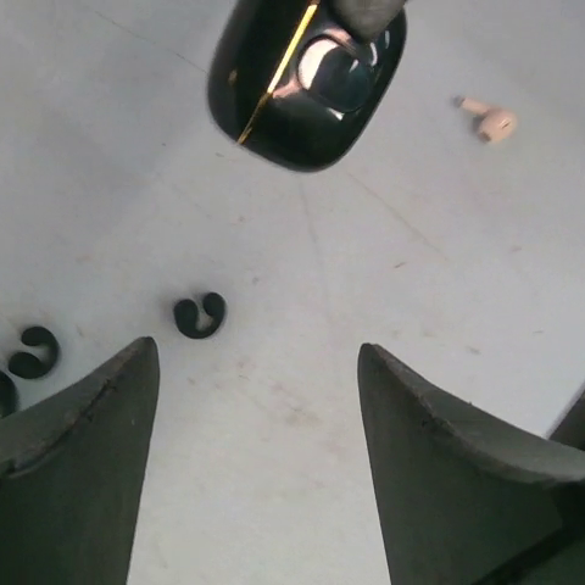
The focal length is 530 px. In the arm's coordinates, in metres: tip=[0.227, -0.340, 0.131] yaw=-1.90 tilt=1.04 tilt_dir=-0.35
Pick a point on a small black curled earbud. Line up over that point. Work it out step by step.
Small black curled earbud: pixel (213, 304)
Going straight down, the gripper lands at: (246, 364)
Gap right in the picture ≈ -0.017 m
Gap up in the picture ≈ 0.030 m
Picture right, in the arm's axes = (cos(yaw), sin(yaw)) = (cos(-1.90), sin(-1.90)) = (-0.323, -0.946)
Picture up, in the arm's axes = (-sin(yaw), cos(yaw)) = (0.946, -0.323)
Move = gap right * picture right + gap up * picture up = -0.017 * (-0.323, -0.946) + 0.030 * (0.946, -0.323) = (0.034, 0.006) m
New position = tip + move = (0.227, -0.340) + (0.034, 0.006) = (0.261, -0.334) m
Distance to move = sqrt(0.034^2 + 0.006^2) = 0.035 m
Lined up already (within 0.02 m)? 0.035 >= 0.02, so no
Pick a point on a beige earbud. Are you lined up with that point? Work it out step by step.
Beige earbud: pixel (496, 121)
Going straight down, the gripper lands at: (246, 364)
Gap right in the picture ≈ 0.132 m
Gap up in the picture ≈ 0.127 m
Picture right, in the arm's axes = (cos(yaw), sin(yaw)) = (cos(-1.90), sin(-1.90)) = (-0.323, -0.946)
Picture up, in the arm's axes = (-sin(yaw), cos(yaw)) = (0.946, -0.323)
Move = gap right * picture right + gap up * picture up = 0.132 * (-0.323, -0.946) + 0.127 * (0.946, -0.323) = (0.078, -0.166) m
New position = tip + move = (0.227, -0.340) + (0.078, -0.166) = (0.305, -0.506) m
Distance to move = sqrt(0.078^2 + (-0.166)^2) = 0.183 m
Lined up (within 0.02 m)? 0.183 >= 0.02, so no
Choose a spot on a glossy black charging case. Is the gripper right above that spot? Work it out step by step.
Glossy black charging case: pixel (299, 79)
Going straight down, the gripper lands at: (246, 364)
Gap right in the picture ≈ 0.010 m
Gap up in the picture ≈ 0.061 m
Picture right, in the arm's axes = (cos(yaw), sin(yaw)) = (cos(-1.90), sin(-1.90)) = (-0.323, -0.946)
Picture up, in the arm's axes = (-sin(yaw), cos(yaw)) = (0.946, -0.323)
Move = gap right * picture right + gap up * picture up = 0.010 * (-0.323, -0.946) + 0.061 * (0.946, -0.323) = (0.054, -0.029) m
New position = tip + move = (0.227, -0.340) + (0.054, -0.029) = (0.281, -0.369) m
Distance to move = sqrt(0.054^2 + (-0.029)^2) = 0.061 m
Lined up (within 0.02 m)? 0.061 >= 0.02, so no
